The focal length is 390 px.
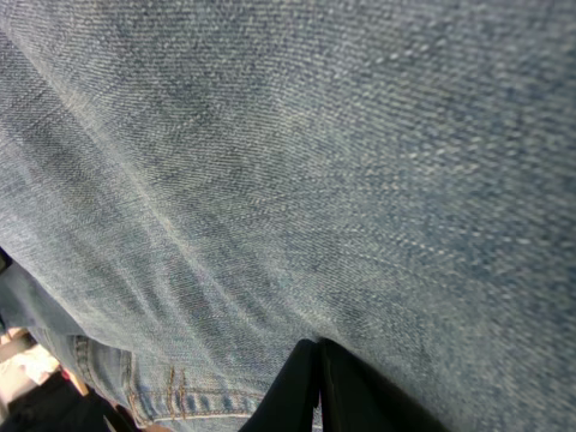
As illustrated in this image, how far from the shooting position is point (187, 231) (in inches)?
3.74

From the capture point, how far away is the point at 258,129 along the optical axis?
0.068m

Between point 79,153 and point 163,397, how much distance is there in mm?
93

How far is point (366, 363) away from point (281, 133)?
0.048 m

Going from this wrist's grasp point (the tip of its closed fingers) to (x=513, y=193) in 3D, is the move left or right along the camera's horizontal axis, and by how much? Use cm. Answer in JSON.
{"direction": "right", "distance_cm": 1.9}

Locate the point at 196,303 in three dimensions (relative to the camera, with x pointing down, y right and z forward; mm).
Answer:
(24, -25, 109)

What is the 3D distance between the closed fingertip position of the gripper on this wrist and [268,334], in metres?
0.014

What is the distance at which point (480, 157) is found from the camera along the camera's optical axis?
0.149 feet

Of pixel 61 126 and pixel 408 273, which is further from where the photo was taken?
pixel 61 126

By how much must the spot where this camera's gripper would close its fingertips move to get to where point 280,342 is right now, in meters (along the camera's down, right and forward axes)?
(-0.004, -0.010, 0.001)

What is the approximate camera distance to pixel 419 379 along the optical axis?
0.068 meters

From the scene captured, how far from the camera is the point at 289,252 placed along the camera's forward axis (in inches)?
3.12

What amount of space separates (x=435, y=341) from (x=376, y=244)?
1.9cm

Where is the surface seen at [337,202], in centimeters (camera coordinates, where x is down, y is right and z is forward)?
(-0.2, 0.9, 6.6)

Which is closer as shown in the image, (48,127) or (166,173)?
(166,173)

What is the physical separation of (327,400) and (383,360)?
13 mm

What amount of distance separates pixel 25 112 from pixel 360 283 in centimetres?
10.7

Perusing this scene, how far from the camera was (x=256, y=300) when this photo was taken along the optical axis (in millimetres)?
93

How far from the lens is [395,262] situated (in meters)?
0.062

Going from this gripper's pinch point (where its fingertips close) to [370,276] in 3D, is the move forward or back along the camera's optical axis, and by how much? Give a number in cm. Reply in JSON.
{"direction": "back", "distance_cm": 2.7}

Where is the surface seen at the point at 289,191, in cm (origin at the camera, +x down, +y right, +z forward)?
(-0.4, 0.1, 7.2)

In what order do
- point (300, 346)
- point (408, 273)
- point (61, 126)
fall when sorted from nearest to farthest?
point (408, 273) → point (300, 346) → point (61, 126)

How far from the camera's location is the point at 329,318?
79 millimetres

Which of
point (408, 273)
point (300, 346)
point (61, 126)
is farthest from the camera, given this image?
point (61, 126)

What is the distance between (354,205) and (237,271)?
0.040 m

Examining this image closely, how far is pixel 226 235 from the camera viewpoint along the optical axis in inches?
3.50

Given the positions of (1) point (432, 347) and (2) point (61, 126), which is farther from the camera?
(2) point (61, 126)
